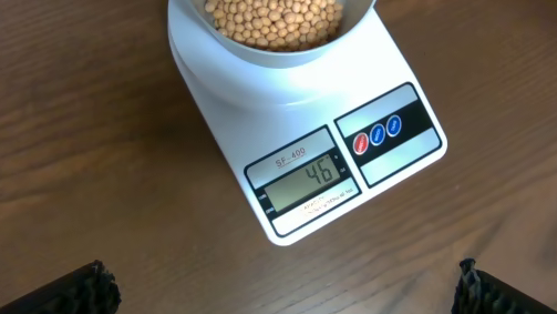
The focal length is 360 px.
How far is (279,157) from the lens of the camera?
250 millimetres

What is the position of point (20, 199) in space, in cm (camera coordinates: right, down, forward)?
(-18.2, 3.0, 25.6)

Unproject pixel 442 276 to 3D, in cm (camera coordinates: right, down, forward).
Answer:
(12.2, 8.9, 26.2)

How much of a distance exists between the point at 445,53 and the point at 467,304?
10.15 inches

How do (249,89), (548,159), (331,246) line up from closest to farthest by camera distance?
(249,89) < (331,246) < (548,159)

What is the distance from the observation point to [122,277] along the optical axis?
25.0cm

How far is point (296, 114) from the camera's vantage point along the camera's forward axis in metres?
0.255

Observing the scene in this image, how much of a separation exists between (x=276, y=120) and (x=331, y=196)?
2.61 inches

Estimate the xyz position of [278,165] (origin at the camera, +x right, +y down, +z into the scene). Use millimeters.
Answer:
(0, 6, 250)

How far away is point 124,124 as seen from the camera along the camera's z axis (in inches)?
10.64

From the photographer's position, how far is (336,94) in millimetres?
260

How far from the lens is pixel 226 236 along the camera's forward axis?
259 millimetres

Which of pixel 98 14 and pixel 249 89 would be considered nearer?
pixel 249 89

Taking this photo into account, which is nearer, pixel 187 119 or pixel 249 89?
pixel 249 89

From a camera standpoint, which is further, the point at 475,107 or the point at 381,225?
the point at 475,107

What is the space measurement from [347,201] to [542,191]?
0.164 meters

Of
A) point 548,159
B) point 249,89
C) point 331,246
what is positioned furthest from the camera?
point 548,159

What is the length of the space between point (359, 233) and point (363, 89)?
0.106 meters

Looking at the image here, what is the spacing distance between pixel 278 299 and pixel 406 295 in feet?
0.308

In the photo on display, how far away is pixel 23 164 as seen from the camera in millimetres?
261

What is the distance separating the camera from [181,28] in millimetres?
243

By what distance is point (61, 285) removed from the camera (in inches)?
3.12

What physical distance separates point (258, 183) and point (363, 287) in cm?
10.8
